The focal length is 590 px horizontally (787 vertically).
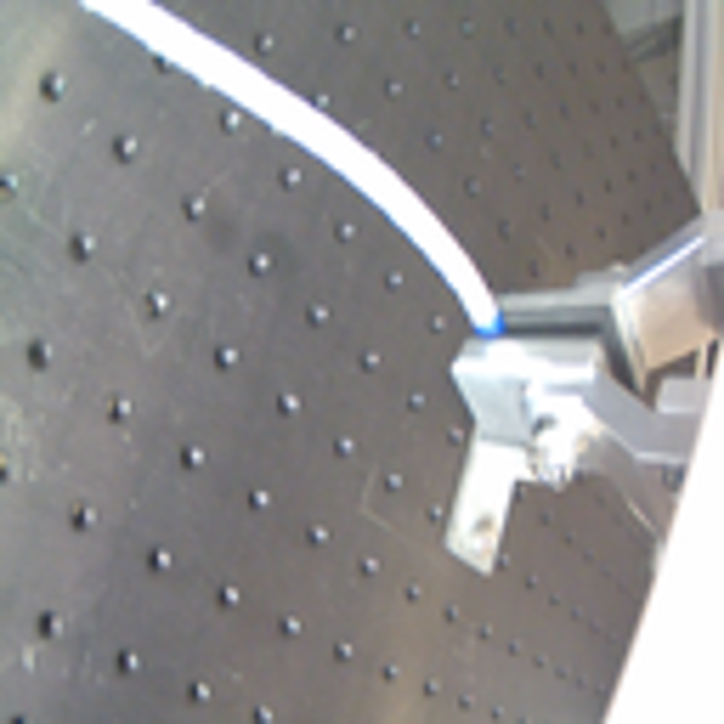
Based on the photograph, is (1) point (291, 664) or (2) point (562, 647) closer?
(1) point (291, 664)

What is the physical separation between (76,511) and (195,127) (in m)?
0.09

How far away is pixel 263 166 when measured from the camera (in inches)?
7.06

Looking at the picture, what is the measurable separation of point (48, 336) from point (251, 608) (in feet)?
0.28

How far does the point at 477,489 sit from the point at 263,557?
0.10 meters

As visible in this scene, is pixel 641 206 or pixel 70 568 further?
pixel 641 206

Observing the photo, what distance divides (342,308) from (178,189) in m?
0.06

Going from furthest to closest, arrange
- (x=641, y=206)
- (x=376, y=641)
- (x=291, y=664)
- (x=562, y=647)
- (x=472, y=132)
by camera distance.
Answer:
(x=641, y=206) > (x=562, y=647) > (x=472, y=132) > (x=376, y=641) > (x=291, y=664)

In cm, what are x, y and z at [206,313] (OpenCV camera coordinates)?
(-4.3, -1.0, 16.8)

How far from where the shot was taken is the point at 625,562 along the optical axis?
12.67 inches

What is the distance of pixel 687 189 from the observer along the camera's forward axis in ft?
1.27

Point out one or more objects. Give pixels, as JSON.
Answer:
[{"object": "cable", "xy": [353, 155]}]

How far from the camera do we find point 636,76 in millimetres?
340

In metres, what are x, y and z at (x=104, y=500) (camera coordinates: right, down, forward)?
(-0.068, 0.028, 0.149)

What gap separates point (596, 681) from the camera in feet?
1.00

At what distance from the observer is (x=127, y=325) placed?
0.15 metres

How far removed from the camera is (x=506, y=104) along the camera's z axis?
0.830ft

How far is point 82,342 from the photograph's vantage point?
14.6cm
